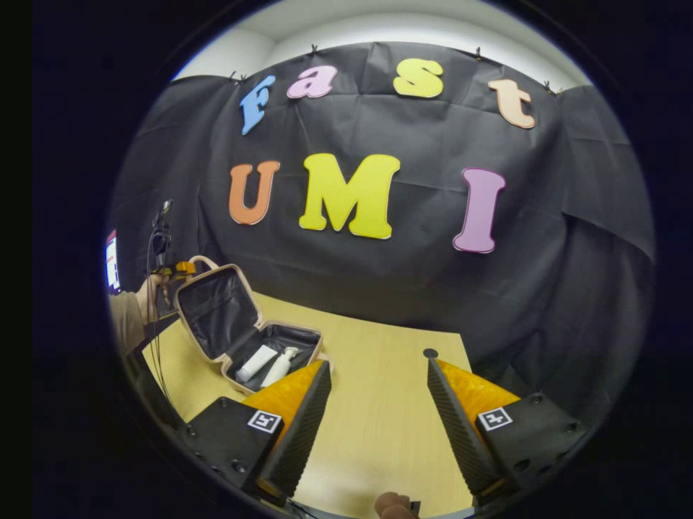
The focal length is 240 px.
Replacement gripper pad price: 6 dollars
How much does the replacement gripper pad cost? 6 dollars
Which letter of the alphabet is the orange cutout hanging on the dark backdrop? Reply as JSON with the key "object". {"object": "letter U"}
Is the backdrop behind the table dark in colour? Yes, it is
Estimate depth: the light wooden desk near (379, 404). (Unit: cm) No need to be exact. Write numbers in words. forty-nine centimetres
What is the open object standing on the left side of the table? A small case
